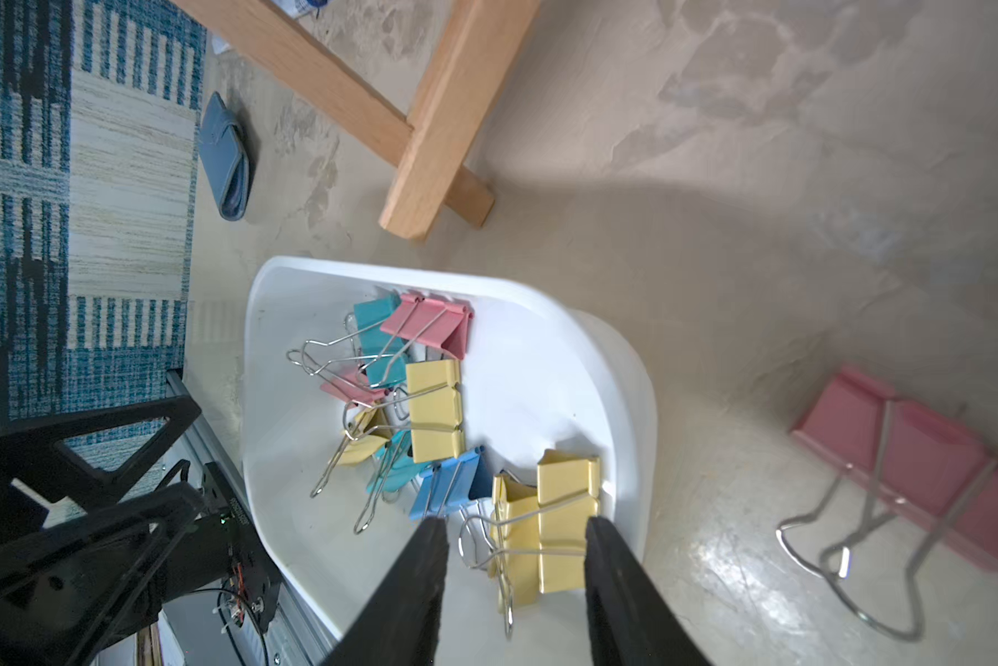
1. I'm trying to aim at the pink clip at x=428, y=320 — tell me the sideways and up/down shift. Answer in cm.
4.7 cm to the left; 0.5 cm up
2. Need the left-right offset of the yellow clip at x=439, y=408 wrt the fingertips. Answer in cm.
4.3 cm to the left
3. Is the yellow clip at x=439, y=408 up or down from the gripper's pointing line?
down
